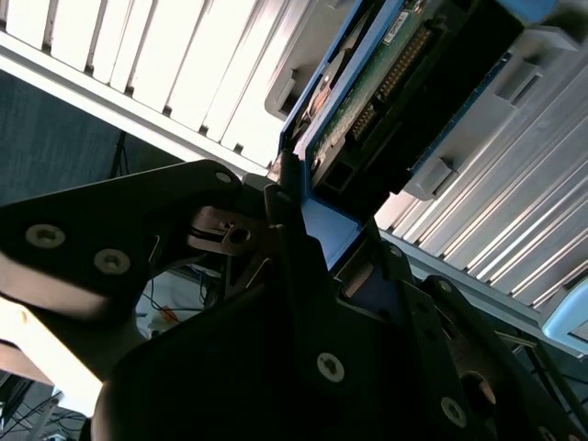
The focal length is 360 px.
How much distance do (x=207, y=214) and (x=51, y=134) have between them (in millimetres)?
1390

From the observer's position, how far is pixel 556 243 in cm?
43.0

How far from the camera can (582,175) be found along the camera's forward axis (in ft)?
1.260

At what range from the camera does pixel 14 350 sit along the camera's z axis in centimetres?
7.8

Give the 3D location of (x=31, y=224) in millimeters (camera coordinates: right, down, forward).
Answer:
(-50, 1, 69)

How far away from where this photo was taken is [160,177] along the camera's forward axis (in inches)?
3.79

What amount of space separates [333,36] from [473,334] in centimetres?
28.9

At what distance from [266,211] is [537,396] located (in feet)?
0.275

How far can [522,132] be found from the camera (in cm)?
36.1

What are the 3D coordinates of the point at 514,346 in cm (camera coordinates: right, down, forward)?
(92.9, 54.0, 151.2)

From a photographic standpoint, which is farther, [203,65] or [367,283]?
[203,65]

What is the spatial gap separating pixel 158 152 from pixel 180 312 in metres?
0.652

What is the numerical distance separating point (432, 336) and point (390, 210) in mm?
337

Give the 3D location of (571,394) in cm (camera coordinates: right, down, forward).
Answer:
(106.6, 67.6, 138.1)

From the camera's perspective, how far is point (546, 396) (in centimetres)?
9.0

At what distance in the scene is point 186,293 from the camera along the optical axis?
1.408m

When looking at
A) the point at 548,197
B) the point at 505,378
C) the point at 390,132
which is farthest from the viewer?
the point at 548,197

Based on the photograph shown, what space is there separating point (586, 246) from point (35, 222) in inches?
21.32

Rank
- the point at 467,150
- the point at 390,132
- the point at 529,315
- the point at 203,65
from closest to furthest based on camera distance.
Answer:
the point at 390,132 → the point at 203,65 → the point at 467,150 → the point at 529,315

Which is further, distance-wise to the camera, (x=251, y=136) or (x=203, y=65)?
(x=251, y=136)

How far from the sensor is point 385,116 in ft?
0.365

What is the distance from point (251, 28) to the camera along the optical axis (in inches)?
12.65

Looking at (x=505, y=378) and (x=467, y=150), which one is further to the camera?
(x=467, y=150)
